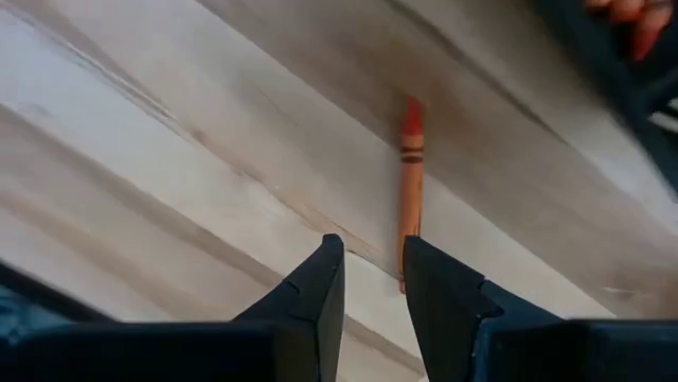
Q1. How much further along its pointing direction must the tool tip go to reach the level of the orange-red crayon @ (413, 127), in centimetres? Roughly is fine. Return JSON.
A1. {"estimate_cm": 4}

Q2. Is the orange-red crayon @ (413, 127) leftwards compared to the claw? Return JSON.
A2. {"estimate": false}

